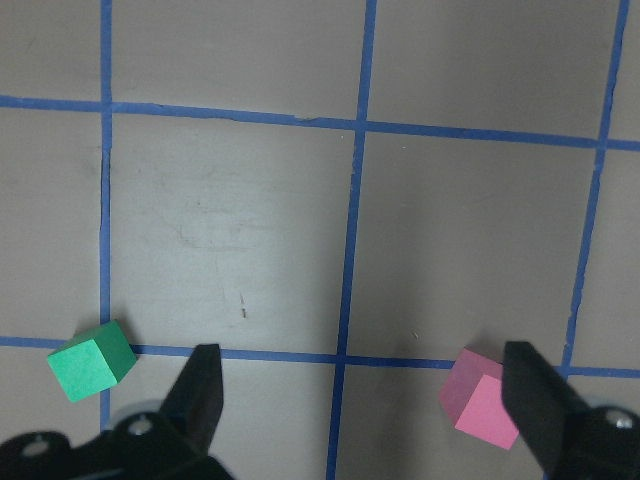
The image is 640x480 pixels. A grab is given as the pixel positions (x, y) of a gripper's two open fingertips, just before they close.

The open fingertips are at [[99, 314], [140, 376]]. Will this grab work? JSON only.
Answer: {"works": true}

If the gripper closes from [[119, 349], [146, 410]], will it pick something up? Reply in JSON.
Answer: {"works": false, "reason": "finger_hits_object"}

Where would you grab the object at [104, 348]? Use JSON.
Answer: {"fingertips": [[82, 323], [124, 381]]}

